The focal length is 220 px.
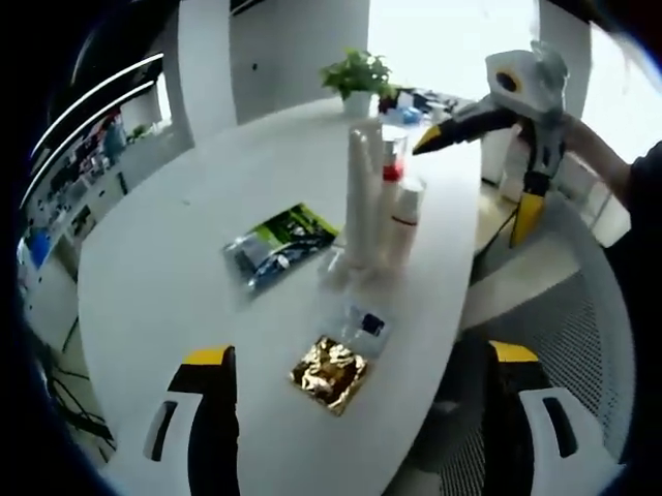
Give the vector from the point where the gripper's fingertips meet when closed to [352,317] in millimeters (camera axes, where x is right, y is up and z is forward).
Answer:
(2, -19, 111)

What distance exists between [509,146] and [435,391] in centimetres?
217.8

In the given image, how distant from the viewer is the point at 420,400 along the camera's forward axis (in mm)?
172

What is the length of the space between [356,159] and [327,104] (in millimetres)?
1321

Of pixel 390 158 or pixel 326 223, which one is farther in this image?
pixel 326 223

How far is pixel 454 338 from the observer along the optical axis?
0.708 ft

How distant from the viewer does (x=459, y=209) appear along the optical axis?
37.7cm

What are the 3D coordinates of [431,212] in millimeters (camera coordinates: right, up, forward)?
(141, 75, 368)

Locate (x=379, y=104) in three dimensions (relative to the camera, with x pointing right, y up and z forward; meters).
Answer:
(0.135, 0.755, 0.915)

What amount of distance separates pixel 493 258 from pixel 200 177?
28.50 inches

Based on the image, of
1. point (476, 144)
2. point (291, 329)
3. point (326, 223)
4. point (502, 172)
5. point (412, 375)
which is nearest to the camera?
point (412, 375)

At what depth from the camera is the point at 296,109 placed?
3.544 feet

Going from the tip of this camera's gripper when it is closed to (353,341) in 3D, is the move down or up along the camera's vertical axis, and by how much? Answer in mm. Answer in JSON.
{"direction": "down", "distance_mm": 40}

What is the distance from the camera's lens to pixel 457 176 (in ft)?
1.563

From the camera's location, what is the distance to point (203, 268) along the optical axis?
0.280 m

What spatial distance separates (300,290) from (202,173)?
0.552m

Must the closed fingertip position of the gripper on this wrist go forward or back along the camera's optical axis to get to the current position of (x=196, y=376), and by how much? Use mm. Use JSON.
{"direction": "back", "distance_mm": 63}

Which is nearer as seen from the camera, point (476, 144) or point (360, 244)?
point (360, 244)

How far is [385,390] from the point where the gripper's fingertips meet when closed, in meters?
0.105

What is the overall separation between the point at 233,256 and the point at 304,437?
10.19 inches

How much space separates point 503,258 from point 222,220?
1.534 feet

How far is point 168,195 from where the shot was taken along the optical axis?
0.445 m

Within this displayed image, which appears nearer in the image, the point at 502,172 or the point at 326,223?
the point at 326,223

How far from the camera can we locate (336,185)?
0.422 meters

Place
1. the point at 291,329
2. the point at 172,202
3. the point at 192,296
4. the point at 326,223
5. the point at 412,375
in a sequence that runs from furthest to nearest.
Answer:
the point at 172,202, the point at 326,223, the point at 192,296, the point at 291,329, the point at 412,375

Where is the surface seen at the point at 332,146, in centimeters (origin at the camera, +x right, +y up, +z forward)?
(-5.7, 31.5, 58.1)

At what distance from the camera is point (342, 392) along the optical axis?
18.0 centimetres
